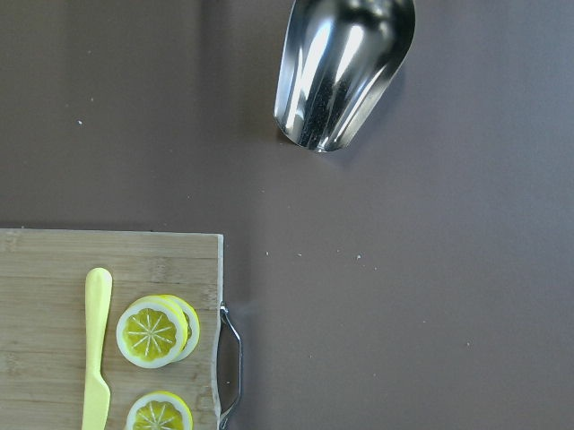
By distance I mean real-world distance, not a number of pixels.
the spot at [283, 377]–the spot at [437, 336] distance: 14.1 centimetres
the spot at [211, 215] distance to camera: 37.1 centimetres
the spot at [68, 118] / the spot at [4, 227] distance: 11.7 centimetres
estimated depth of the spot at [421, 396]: 36.6 centimetres
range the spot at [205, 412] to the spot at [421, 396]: 19.0 centimetres
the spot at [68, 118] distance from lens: 37.5 centimetres
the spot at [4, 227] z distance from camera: 38.2 centimetres
